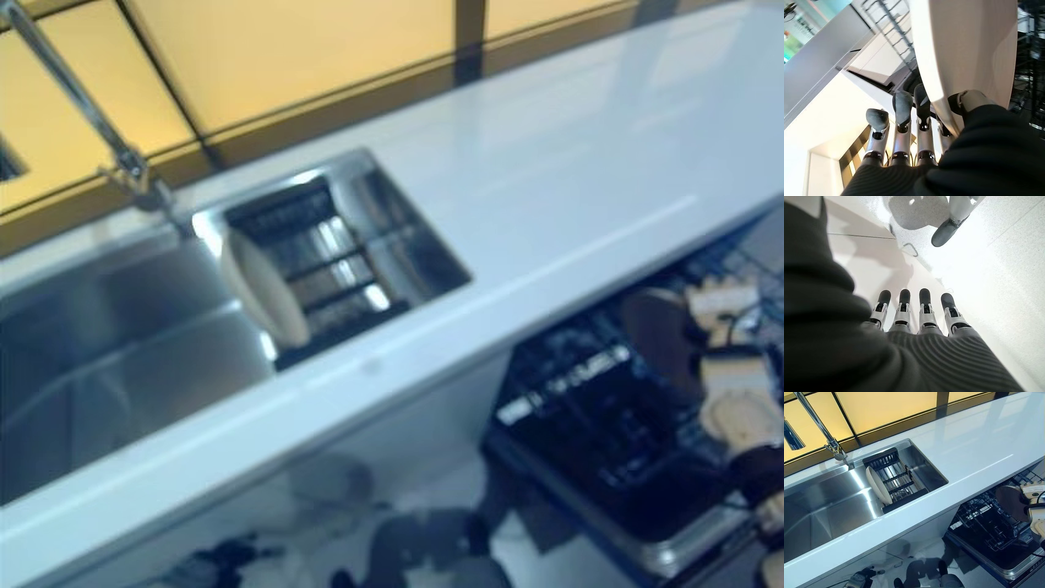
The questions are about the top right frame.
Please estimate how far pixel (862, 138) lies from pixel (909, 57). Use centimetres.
~118.7 centimetres
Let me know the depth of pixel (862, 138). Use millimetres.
~1358 millimetres
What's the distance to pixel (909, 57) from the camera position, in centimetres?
~46.3 centimetres
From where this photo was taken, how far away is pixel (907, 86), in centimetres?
~47.1 centimetres
